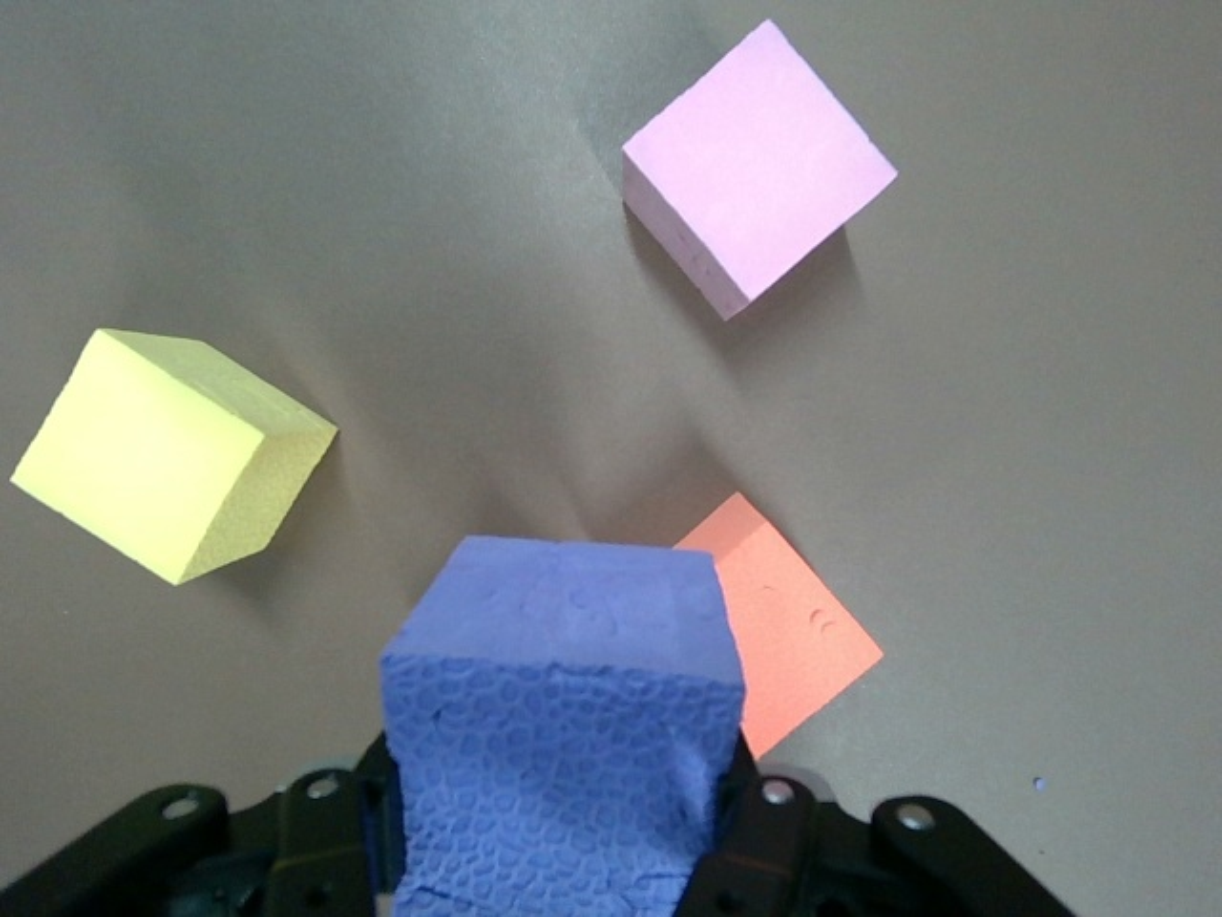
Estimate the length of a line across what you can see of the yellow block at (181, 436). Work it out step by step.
Physical size ≈ 7.9 cm
Endpoints: (113, 546), (230, 360)
Size in the image = √((230 - 113)² + (546 - 360)²) = 220 px
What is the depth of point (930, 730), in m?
0.305
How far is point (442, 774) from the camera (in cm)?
12.0
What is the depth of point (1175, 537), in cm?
29.5
